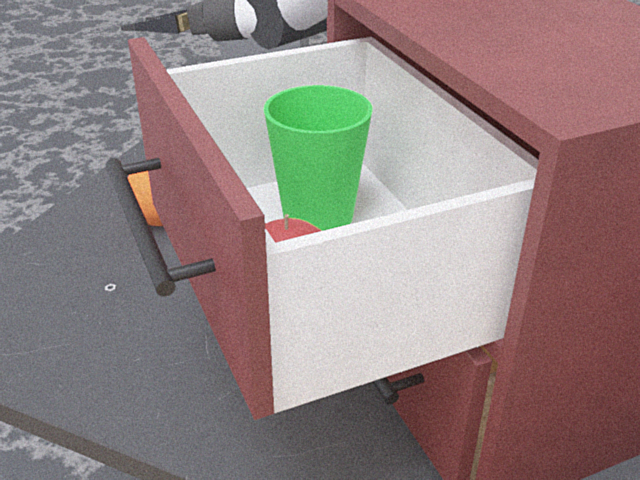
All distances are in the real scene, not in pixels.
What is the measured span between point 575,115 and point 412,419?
29.8 centimetres

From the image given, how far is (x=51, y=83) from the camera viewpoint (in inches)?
116.79

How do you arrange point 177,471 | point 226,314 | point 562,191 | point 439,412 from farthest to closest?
point 177,471
point 439,412
point 226,314
point 562,191

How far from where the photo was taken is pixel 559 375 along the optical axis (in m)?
0.49

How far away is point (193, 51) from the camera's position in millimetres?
3242

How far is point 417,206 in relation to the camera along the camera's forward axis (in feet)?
1.89

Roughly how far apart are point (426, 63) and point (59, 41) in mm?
3209

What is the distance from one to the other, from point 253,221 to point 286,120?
230mm

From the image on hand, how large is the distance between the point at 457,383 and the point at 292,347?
157 mm

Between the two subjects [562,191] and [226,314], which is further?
[226,314]

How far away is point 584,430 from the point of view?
1.786ft

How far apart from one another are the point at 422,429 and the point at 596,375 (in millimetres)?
143

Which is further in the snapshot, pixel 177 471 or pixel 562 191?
pixel 177 471

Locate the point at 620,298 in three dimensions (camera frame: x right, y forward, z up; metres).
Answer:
(0.188, 0.468, -0.037)

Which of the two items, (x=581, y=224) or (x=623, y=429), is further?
(x=623, y=429)

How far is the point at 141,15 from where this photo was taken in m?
3.61

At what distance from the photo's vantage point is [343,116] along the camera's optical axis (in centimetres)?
56.2

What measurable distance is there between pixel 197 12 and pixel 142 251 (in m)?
0.76

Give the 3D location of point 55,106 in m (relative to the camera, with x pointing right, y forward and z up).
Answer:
(-0.990, 2.798, 0.500)

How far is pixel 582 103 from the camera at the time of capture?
40.5 cm

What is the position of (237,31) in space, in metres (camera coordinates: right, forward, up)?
(-0.121, 1.091, 0.305)

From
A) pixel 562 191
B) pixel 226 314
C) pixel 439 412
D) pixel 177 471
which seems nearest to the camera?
pixel 562 191

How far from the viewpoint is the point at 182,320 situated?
28.99 inches
